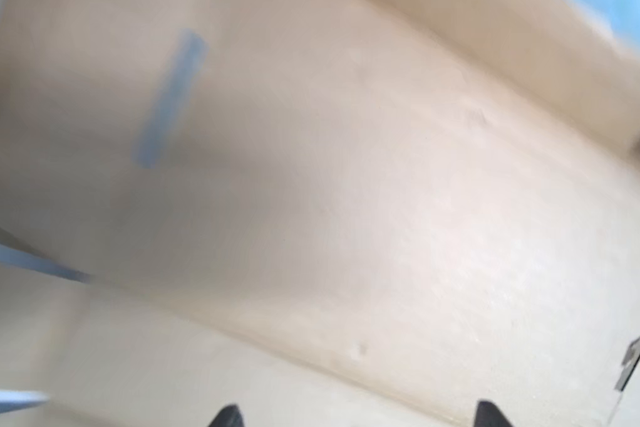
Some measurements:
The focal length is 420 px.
Suppose you drive the end effector forward by 30 centimeters. Would you still come up short of the cardboard at (393, 239)? Write 1 for yes and 0 for no. 0
Tell me the sideways offset of the cardboard at (393, 239) relative to the end effector. Report lengths in cm. Use a full sentence. I need to move sideways to line up with the cardboard at (393, 239), and the move is 2.2 centimeters to the right.
